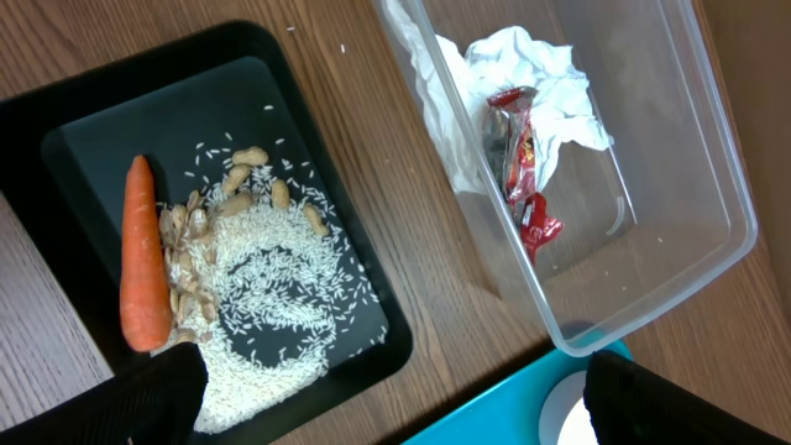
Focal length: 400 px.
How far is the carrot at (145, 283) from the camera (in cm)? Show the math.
Physical size ≈ 13.1 cm
Opposite edges: (145, 161), (145, 350)
Size in the image = 350 − 161 = 189 px
Depth = focal length × physical size ÷ size in the image = 400 × 13.1 ÷ 189 = 27.7 cm
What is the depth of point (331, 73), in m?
0.32
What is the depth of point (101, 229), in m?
0.28
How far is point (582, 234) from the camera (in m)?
0.38
